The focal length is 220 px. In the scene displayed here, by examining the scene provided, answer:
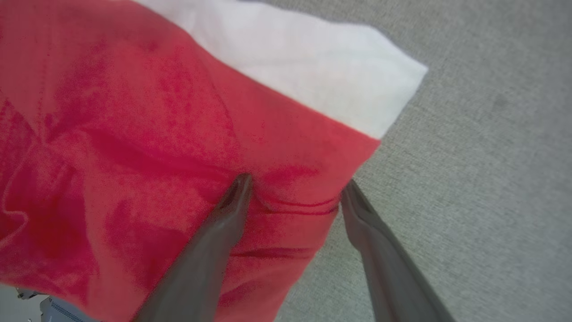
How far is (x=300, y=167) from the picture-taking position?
0.327 ft

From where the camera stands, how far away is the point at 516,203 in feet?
0.34

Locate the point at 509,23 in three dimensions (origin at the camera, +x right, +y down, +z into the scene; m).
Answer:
(0.113, -0.069, 0.104)

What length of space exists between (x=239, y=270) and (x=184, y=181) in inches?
1.98

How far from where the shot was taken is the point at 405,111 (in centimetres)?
10.7

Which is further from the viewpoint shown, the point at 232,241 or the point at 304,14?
the point at 304,14

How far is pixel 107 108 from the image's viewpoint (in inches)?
4.03

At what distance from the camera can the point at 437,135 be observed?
0.11 metres

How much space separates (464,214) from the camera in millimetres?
107

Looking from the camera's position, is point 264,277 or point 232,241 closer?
point 232,241

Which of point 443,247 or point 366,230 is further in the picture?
point 443,247

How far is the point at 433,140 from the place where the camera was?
0.350 ft

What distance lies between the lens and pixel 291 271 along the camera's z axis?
0.11m

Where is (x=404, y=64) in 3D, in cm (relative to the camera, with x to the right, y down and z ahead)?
(5.8, -4.6, 10.6)

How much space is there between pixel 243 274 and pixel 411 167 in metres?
0.10

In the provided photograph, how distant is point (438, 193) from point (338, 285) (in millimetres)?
70

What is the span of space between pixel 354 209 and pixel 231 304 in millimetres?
77

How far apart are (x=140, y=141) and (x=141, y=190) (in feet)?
0.08

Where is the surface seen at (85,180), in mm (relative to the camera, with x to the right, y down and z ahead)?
(-95, 10, 101)

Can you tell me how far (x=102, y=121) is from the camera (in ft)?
0.34

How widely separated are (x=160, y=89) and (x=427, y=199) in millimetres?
141
